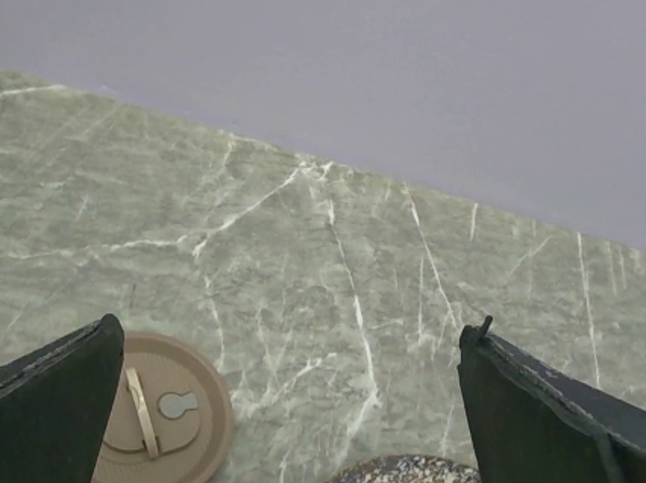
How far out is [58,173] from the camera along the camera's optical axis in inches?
18.58

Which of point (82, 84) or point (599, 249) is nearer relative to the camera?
point (82, 84)

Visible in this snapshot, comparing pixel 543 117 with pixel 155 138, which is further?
pixel 543 117

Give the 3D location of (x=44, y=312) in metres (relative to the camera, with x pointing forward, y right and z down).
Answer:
(0.395, -0.189, 0.048)

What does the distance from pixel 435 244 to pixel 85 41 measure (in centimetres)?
37.7

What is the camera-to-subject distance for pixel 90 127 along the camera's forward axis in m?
0.516

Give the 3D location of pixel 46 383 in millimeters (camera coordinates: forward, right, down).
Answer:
(107, -51, 26)

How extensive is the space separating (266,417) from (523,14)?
402 millimetres

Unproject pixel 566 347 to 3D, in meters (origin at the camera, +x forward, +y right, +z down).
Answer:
(0.585, 0.240, 0.105)

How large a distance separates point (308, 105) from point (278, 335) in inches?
9.41

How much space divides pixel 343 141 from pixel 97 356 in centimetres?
50.4

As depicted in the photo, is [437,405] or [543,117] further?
[543,117]

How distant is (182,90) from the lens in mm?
559

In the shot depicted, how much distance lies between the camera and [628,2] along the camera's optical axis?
0.520m

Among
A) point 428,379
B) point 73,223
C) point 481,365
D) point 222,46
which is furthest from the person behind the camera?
point 222,46

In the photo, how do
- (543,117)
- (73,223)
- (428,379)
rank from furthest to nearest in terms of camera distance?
1. (543,117)
2. (428,379)
3. (73,223)

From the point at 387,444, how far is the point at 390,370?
6.4 centimetres

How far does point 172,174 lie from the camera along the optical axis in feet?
1.704

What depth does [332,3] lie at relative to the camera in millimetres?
509

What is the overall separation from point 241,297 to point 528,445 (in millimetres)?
380

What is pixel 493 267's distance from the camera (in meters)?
0.618

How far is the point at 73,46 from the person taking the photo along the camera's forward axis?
0.520 m

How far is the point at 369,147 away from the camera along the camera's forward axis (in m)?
0.621
